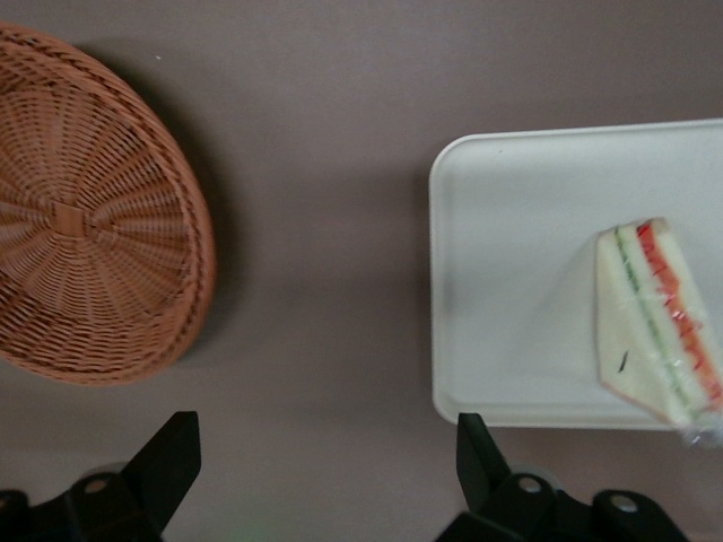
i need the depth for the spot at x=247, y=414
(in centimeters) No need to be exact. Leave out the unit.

46

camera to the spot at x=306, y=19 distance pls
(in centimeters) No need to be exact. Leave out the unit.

31

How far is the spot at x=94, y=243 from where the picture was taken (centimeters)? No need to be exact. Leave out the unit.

39

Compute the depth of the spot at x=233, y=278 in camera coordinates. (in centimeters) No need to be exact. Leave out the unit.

40

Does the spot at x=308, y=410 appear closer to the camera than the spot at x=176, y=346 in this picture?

Nope

